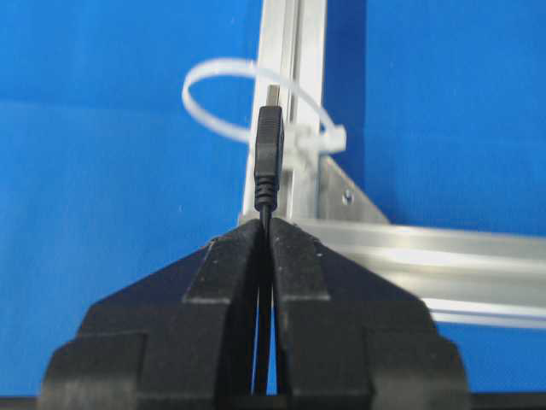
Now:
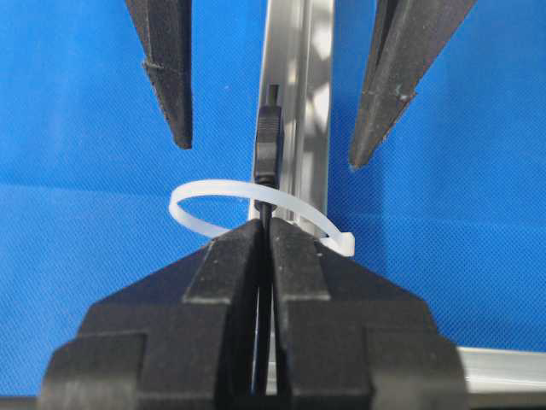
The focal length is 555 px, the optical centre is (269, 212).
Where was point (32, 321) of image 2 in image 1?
[57, 221]
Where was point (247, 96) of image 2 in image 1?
[251, 30]
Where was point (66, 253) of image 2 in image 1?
[86, 164]
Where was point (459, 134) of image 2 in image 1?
[445, 63]
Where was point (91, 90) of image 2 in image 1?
[108, 24]
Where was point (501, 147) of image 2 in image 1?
[483, 75]
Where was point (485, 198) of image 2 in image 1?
[469, 118]
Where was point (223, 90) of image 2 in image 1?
[228, 25]
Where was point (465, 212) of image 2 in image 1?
[450, 130]
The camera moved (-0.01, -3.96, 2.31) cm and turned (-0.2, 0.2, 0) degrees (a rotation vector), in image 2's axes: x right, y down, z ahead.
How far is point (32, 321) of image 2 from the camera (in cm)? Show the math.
Match in image 1: (57, 221)
Lens distortion: small
With the camera's turn undone = (57, 221) rotated by (0.2, -0.2, 0) degrees = (55, 219)
Disparity in y = 219 − 321 = -102 px
Pixels from centre = 219 − 212 = 7 px
Depth = (focal length × move down − pixels from centre × move ahead) ÷ disparity = (555 × (-3.96) − 7 × 2.31) ÷ (-102) = (-2197.8 − 16.17) ÷ (-102) = -2213.97 ÷ (-102) = 21.7 cm
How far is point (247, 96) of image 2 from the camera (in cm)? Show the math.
Match in image 1: (251, 30)
Lens distortion: small
With the camera's turn undone = (251, 30) rotated by (0.2, -0.2, 0) degrees = (249, 28)
Disparity in y = 28 − 96 = -68 px
Pixels from centre = 28 − 212 = -184 px
Depth = (focal length × move down − pixels from centre × move ahead) ÷ disparity = (555 × (-3.96) − (-184) × 2.31) ÷ (-68) = (-2197.8 − (-425.04)) ÷ (-68) = -1772.76 ÷ (-68) = 26.1 cm
